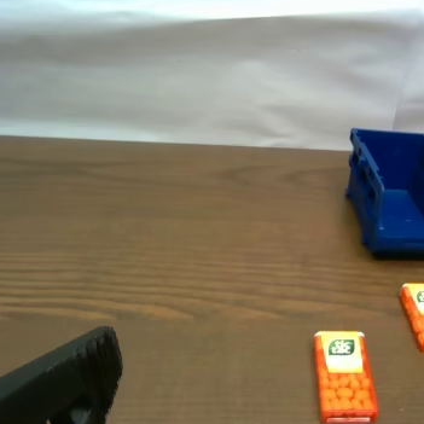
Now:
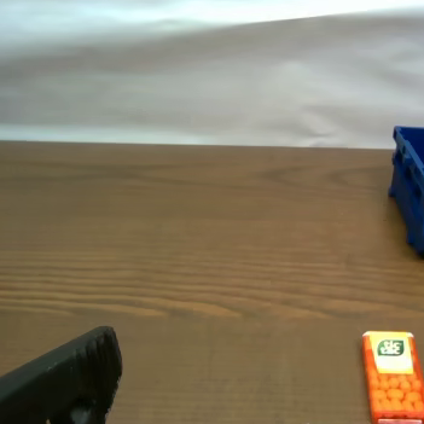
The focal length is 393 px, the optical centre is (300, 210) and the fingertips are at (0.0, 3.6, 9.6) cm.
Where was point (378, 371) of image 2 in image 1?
[328, 371]
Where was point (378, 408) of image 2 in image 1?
[328, 408]
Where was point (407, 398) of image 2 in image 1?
[356, 396]
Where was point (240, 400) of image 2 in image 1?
[189, 403]
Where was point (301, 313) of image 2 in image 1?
[254, 314]
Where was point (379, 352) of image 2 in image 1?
[330, 351]
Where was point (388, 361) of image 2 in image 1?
[338, 361]
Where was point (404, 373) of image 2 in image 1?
[353, 372]
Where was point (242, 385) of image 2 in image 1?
[191, 389]
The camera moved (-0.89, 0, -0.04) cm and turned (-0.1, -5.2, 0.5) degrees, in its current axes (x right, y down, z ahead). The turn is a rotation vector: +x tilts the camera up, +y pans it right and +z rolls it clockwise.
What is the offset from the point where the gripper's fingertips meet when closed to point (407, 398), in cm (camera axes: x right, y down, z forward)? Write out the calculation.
In image 1: (356, 396)
Lens distortion: small, but the parallax is too slight for a reliable depth
Estimated depth ≈ 25.4 cm
Right of the camera ≈ 7.0 cm
Down from the camera ≈ 12.3 cm
Offset = (right, down, depth) − fingertips = (7.0, 12.3, 25.4) − (0.0, 3.6, 9.6) = (7.0, 8.7, 15.8) cm
Is that point where the fingertips would close? no
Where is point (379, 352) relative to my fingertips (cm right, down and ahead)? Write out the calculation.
In image 1: (330, 351)
Lens distortion: small
With the camera's turn undone = (330, 351) rotated by (0.1, 5.2, -0.5) degrees = (367, 351)
Shift in x = 367 − 379 = -12 px
Pixels from centre = 367 − 300 = 67 px
Depth = (focal length × move right − pixels from centre × move ahead) ÷ shift = (393 × (-0.89) − 67 × (-0.04)) ÷ (-12) = (-349.77 − (-2.68)) ÷ (-12) = -347.09 ÷ (-12) = 28.9 cm
Right of the camera = (x − centre x) × depth ÷ focal length = (379 − 300) × 28.9 ÷ 393 = 5.8 cm
Down from the camera = (y − centre y) × depth ÷ focal length = (352 − 210) × 28.9 ÷ 393 = 10.4 cm
Offset = (right, down, depth) − fingertips = (5.8, 10.4, 28.9) − (0.0, 3.6, 9.6) = (5.8, 6.8, 19.3) cm
Is that point where the fingertips would close? no
